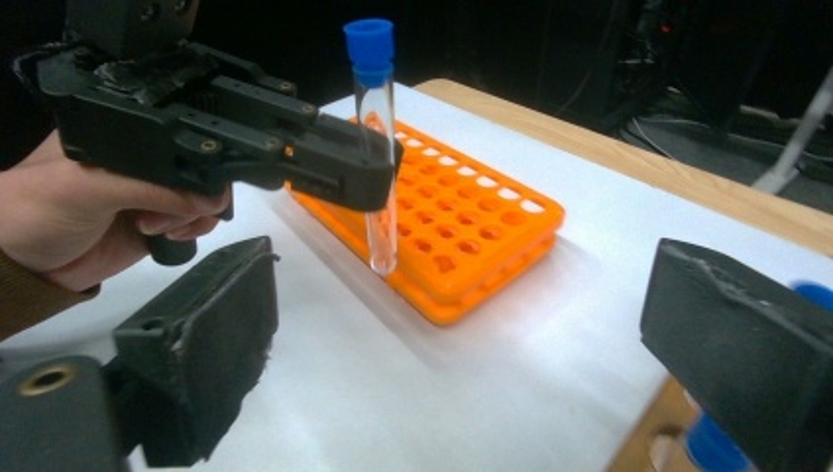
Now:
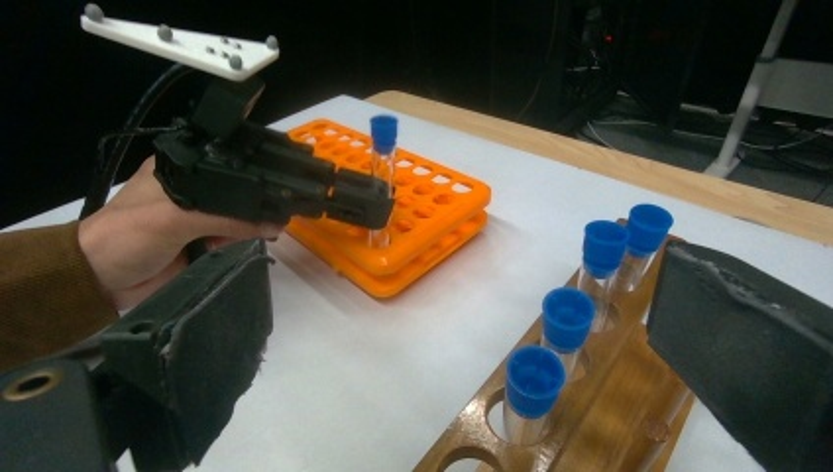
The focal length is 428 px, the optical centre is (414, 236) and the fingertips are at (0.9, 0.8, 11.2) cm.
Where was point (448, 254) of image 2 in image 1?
[513, 279]
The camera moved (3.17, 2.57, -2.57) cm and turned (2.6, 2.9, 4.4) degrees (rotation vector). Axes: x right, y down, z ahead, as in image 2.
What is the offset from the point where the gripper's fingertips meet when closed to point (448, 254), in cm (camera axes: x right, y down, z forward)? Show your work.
In image 1: (513, 279)
Lens distortion: small
With the camera's turn undone = (513, 279) rotated by (-2.6, -2.9, -4.4) degrees = (495, 291)
Shift in x = 495 - 448 = 47 px
Pixels from centre = 495 - 414 = 81 px
Depth = (focal length · move right - pixels from centre · move ahead) / shift = (428 · 3.17 - 81 · (-2.57)) / 47 = (1356.76 - (-208.17)) / 47 = 1564.93 / 47 = 33.3 cm
Right of the camera = (x - centre x) · depth / focal length = (448 - 414) · 33.3 / 428 = 2.6 cm
Down from the camera = (y - centre y) · depth / focal length = (254 - 236) · 33.3 / 428 = 1.4 cm
From the fingertips = (right, down, depth) - fingertips = (2.6, 1.4, 33.3) - (0.9, 0.8, 11.2) = (1.7, 0.6, 22.1) cm
Would closing now pinch that exact spot? no
